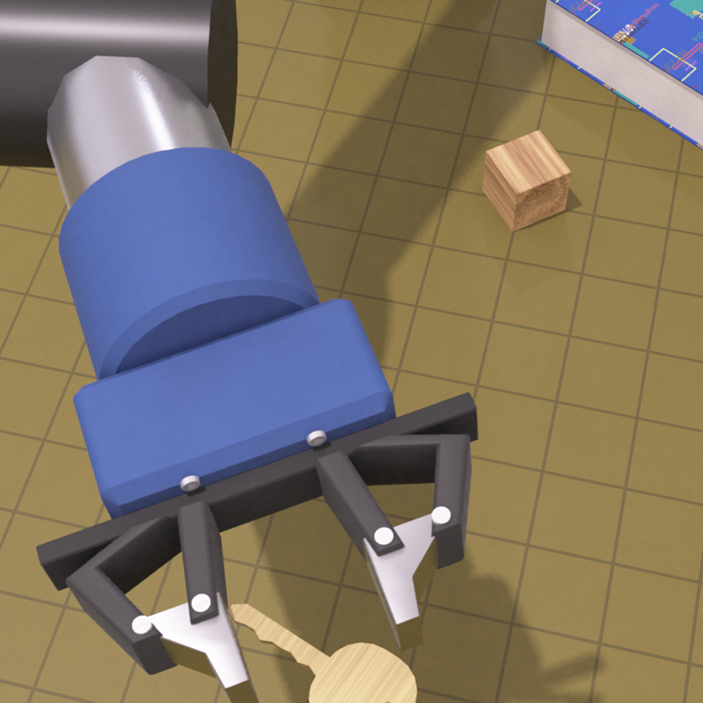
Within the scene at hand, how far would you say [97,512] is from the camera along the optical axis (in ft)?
1.879

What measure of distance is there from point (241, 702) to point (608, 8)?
430 mm

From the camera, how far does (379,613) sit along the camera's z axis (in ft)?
1.798

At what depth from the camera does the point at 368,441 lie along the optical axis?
374 millimetres

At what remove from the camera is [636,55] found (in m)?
0.661

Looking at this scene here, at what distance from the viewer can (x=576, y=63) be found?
2.285 feet

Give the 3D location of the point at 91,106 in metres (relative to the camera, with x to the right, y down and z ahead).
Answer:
(-0.077, -0.072, 0.428)

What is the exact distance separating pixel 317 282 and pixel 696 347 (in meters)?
0.163

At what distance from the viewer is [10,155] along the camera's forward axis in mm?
461

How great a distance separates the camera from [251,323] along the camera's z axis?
39.0cm

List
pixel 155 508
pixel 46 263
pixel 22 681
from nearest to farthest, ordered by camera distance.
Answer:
pixel 155 508, pixel 22 681, pixel 46 263

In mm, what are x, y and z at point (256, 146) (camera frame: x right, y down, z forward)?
(-44, -95, 673)

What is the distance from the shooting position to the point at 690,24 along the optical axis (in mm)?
667

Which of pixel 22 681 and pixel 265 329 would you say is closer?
pixel 265 329

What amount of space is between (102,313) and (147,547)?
2.55 inches

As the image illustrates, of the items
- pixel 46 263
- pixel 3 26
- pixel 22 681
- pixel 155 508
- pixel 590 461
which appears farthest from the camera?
pixel 46 263

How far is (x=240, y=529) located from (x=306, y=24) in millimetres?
275

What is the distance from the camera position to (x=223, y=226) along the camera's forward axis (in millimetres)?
390

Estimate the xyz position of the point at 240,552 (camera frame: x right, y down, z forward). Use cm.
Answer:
(-4.3, 7.8, 56.2)

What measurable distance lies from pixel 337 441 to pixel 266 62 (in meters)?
0.367

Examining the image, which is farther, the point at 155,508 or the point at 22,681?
the point at 22,681

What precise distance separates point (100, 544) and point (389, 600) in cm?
7.5

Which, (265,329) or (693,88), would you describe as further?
(693,88)
